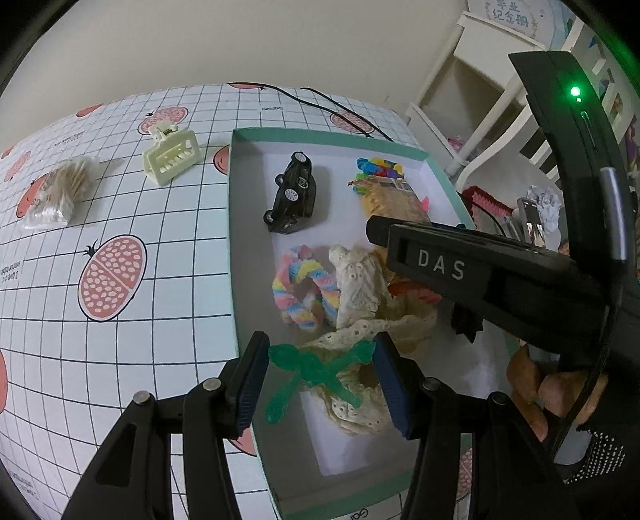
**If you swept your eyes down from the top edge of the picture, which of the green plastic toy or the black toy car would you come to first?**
the black toy car

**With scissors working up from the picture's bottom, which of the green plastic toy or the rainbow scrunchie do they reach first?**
the green plastic toy

